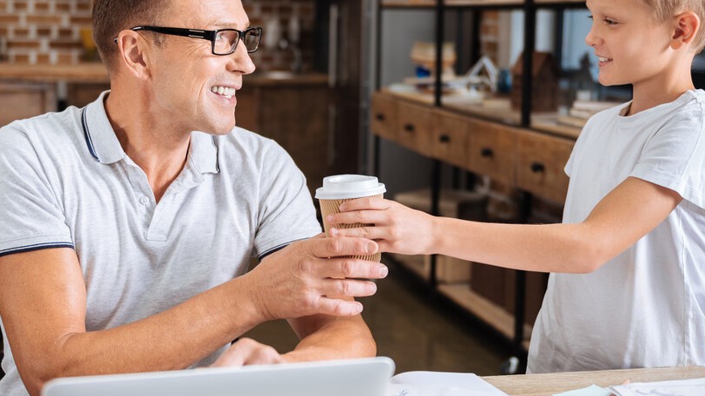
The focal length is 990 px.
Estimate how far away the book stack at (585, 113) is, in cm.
337.7
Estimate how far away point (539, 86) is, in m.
3.686
